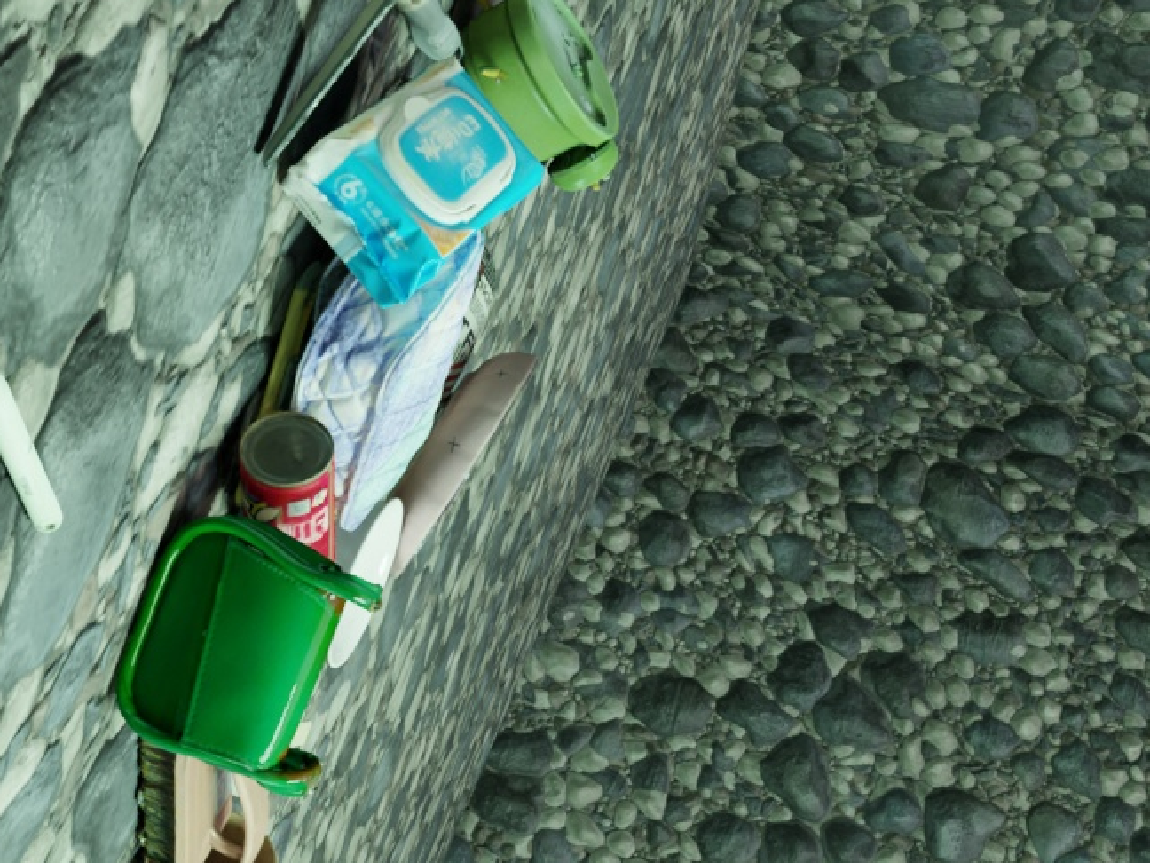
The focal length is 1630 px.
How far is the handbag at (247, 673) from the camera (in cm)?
86.0
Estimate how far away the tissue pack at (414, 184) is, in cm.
85.3
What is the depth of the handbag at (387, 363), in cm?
95.8
